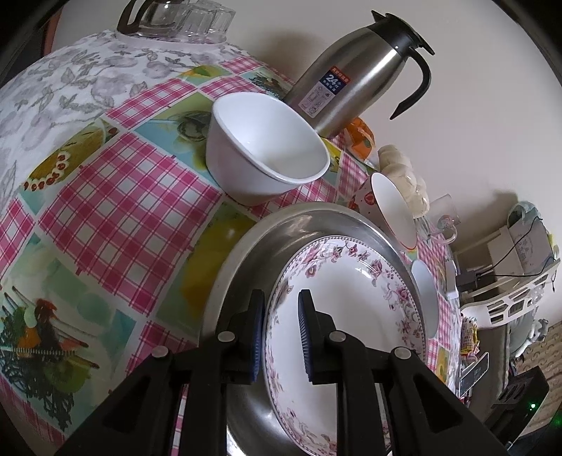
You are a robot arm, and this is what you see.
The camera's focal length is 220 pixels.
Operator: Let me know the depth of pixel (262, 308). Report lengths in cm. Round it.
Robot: 10
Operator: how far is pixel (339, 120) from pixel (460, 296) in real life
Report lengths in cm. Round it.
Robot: 72
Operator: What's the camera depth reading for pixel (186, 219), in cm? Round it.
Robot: 16
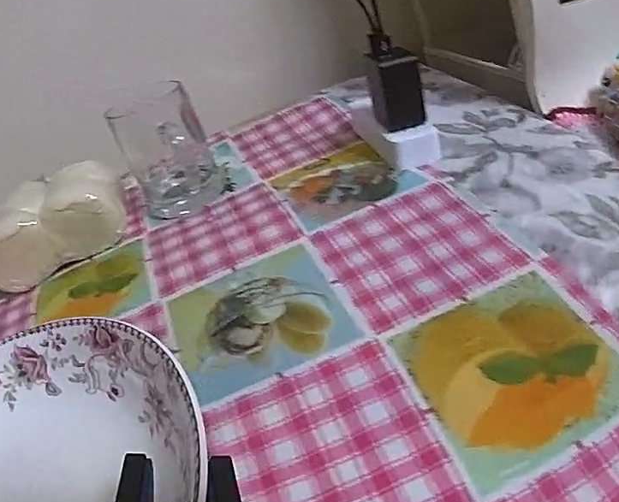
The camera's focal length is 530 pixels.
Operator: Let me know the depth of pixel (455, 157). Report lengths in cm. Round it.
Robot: 46
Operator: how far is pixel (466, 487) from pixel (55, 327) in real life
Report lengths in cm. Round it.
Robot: 19
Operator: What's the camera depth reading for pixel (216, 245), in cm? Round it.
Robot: 43
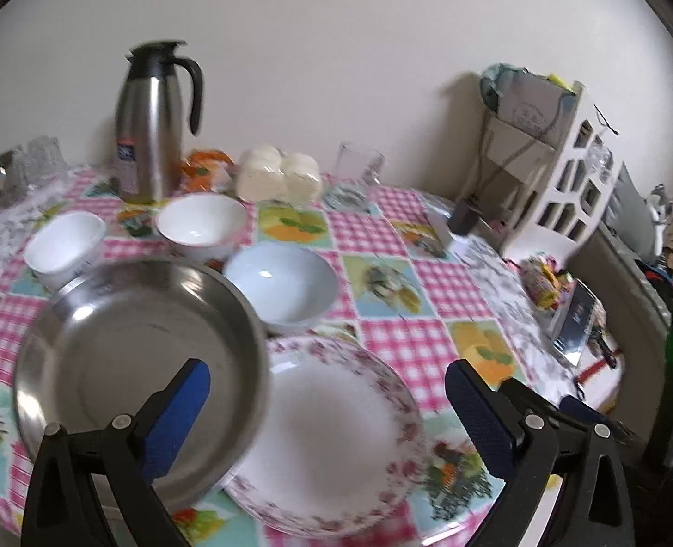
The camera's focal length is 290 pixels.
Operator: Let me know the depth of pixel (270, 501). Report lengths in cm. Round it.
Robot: 15
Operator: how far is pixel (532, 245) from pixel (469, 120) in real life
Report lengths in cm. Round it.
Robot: 37
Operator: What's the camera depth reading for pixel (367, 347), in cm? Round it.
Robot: 30
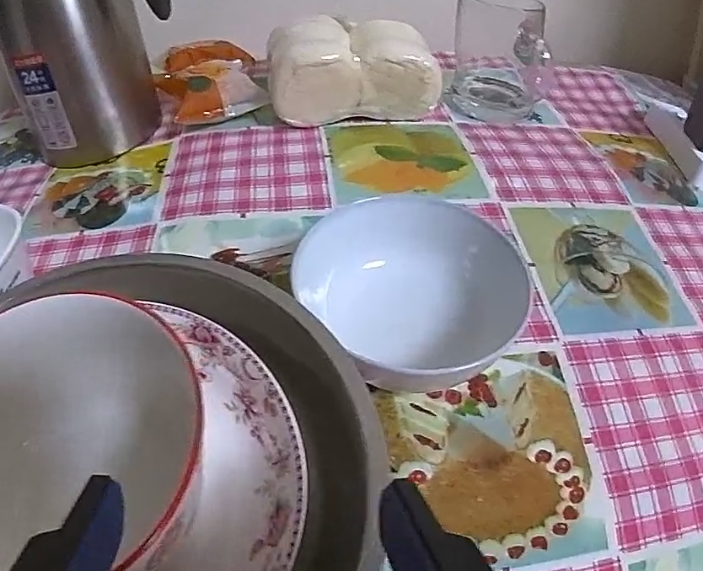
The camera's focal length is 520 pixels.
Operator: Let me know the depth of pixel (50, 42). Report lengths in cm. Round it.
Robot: 33
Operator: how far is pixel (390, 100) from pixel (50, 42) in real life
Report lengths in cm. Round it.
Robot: 28
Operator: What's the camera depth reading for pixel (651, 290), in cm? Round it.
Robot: 31
